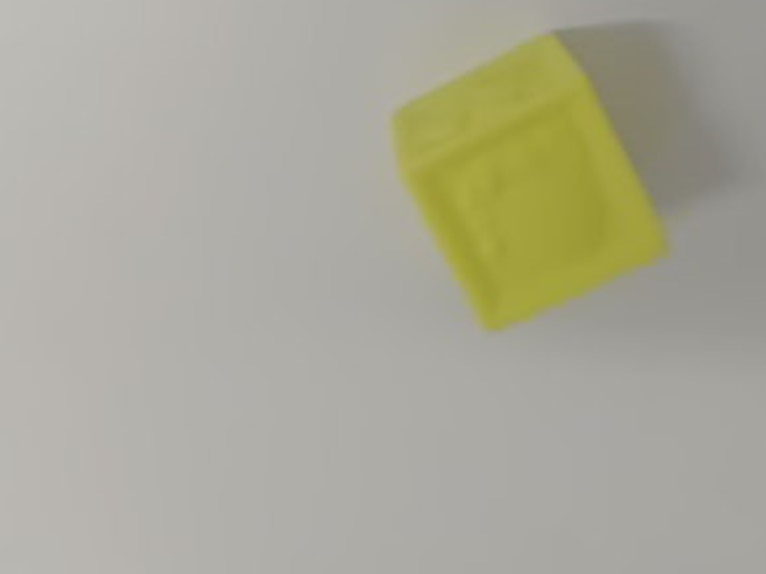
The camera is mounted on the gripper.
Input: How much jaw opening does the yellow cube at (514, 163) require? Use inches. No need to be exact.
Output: 2
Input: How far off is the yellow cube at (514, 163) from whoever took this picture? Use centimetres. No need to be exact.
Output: 35
